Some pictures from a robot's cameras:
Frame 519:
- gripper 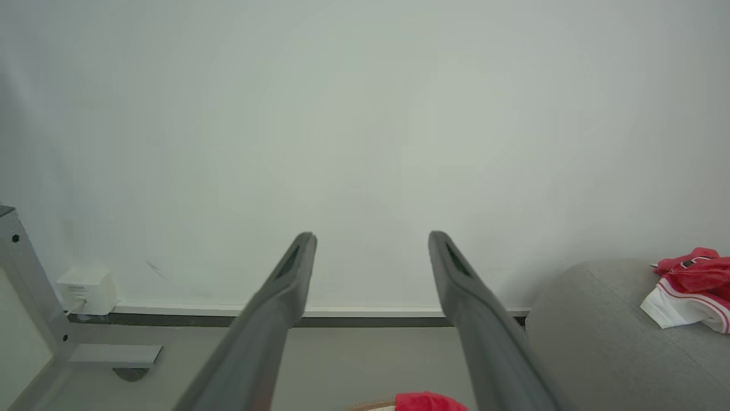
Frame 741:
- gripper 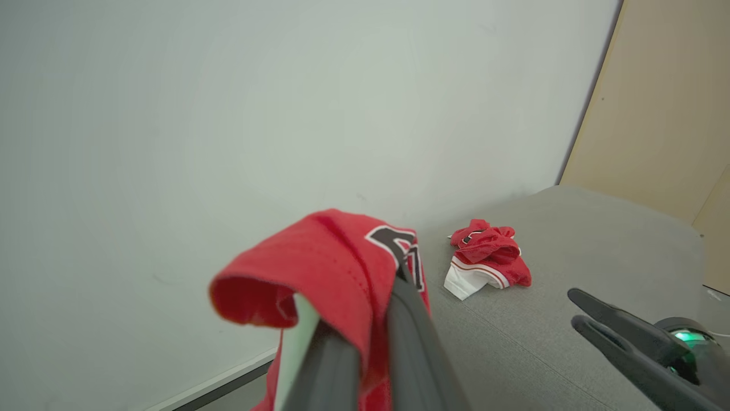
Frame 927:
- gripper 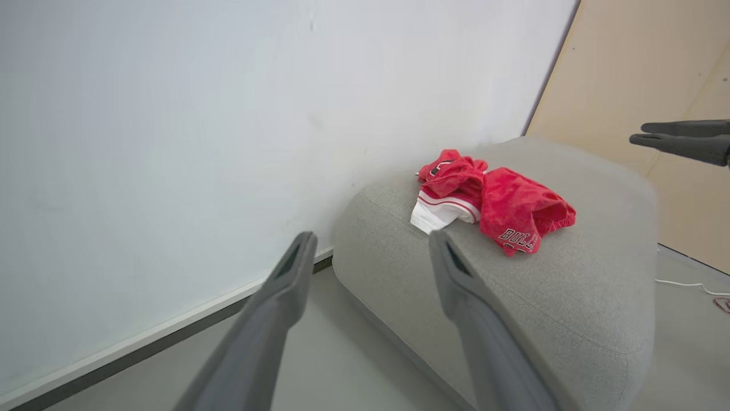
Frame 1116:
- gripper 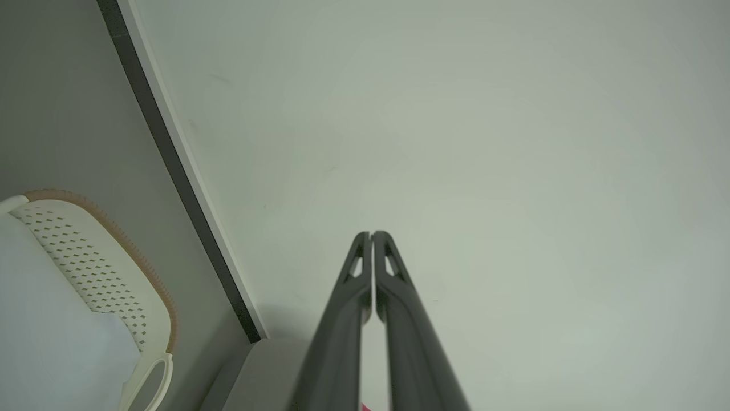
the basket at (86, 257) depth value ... 0.372 m
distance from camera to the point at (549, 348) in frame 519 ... 0.605 m
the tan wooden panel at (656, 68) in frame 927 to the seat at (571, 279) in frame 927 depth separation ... 0.659 m
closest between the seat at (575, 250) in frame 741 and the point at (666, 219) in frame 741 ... the seat at (575, 250) in frame 741
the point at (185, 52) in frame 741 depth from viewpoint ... 0.374 m
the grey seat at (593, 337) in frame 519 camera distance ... 0.506 m
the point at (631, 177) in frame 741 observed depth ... 1.264 m
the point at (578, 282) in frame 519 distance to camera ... 0.572 m
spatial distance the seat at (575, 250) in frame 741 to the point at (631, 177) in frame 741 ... 1.002 m
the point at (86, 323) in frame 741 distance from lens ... 0.420 m
